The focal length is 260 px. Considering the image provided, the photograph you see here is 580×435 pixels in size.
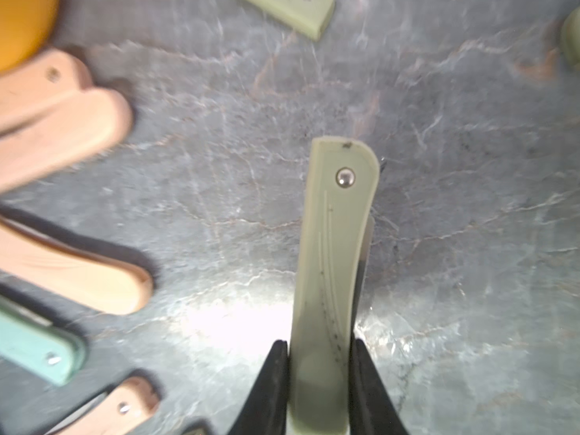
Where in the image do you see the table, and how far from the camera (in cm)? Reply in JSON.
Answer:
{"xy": [466, 263], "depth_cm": 11.7}

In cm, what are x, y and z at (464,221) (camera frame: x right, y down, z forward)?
(8.0, 0.1, 11.5)

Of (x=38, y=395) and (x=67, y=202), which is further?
(x=38, y=395)

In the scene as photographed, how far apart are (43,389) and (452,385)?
21.6 centimetres

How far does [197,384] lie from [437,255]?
5.33 inches

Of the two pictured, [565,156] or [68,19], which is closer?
[565,156]

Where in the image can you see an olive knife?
(336,229)

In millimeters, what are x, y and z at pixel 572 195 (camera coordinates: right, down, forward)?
(126, -9, 106)

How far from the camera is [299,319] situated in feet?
0.279

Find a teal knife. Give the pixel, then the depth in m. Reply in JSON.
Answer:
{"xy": [3, 324], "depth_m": 0.147}

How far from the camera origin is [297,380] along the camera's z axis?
0.281 ft

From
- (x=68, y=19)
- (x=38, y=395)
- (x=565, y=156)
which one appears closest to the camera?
(x=565, y=156)

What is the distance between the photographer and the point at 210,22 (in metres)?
0.118

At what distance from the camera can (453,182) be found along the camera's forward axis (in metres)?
0.113

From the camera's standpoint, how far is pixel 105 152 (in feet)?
0.437

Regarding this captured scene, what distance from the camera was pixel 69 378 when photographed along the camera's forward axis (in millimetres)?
148

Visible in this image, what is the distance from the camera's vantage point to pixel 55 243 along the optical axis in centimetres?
14.1

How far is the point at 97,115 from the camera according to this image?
120 mm

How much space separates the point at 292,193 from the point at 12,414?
0.640ft

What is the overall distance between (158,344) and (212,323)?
0.104ft
